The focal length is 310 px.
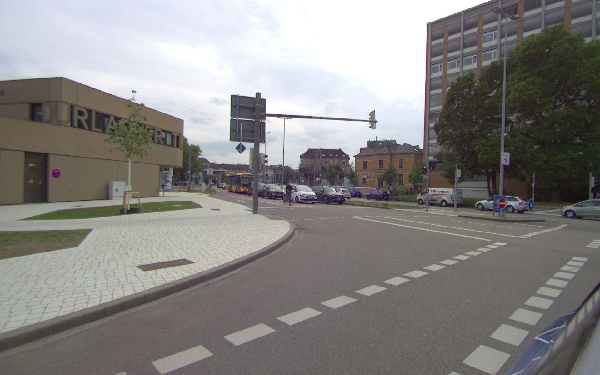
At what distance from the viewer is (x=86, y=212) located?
1547 cm

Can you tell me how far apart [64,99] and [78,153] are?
10.8 ft

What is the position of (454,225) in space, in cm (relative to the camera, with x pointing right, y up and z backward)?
(648, -162, -1265)

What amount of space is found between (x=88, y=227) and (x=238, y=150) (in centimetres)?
774

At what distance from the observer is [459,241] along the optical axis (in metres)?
8.62

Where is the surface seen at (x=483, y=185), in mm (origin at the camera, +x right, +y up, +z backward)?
(31026, -194, -51272)

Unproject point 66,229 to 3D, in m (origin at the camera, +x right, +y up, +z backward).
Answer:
(-7.31, -1.40, -9.86)

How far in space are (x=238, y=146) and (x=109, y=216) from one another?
668cm

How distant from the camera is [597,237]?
10.5 metres

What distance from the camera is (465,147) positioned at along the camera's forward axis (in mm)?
40032

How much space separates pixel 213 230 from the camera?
9.76m

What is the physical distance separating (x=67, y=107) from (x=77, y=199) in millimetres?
5685

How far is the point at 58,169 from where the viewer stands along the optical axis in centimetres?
1901

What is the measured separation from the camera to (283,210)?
1849cm

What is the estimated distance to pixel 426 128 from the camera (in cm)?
7067

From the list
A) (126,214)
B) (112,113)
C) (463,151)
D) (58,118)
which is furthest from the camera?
(463,151)

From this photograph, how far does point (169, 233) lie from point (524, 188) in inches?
2109

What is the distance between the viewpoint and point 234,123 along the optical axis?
642 inches

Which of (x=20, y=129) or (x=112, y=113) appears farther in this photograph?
(x=112, y=113)

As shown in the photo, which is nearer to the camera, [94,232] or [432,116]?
[94,232]

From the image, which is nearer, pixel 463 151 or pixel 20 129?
pixel 20 129

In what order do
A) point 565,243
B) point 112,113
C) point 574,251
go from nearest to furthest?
point 574,251 → point 565,243 → point 112,113

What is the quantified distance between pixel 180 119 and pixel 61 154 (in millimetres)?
13137
